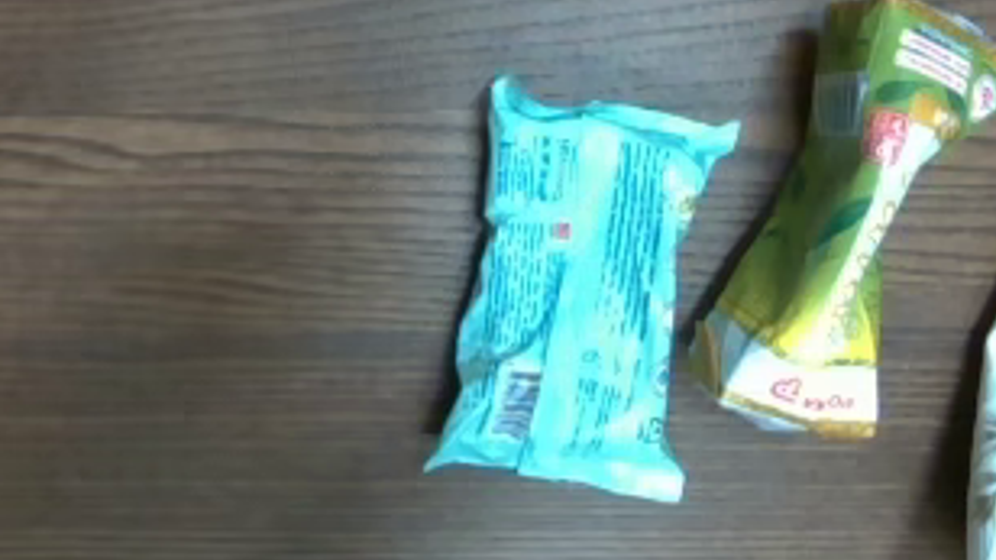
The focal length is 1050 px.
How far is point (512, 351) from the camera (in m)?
0.328
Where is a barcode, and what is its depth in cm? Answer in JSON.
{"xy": [519, 390], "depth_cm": 33.0}
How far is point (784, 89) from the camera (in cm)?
35.7
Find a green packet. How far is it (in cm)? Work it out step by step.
Location: (916, 76)
Endpoints: (771, 425), (939, 11)
Span in pixels = √((939 − 771)² + (425 − 11)²) = 447 px
Physical span ≈ 12.9 cm
Distance = focal length × physical span / span in pixels = 1050 × 12.9 / 447 = 30.3 cm
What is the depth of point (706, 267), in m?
0.358
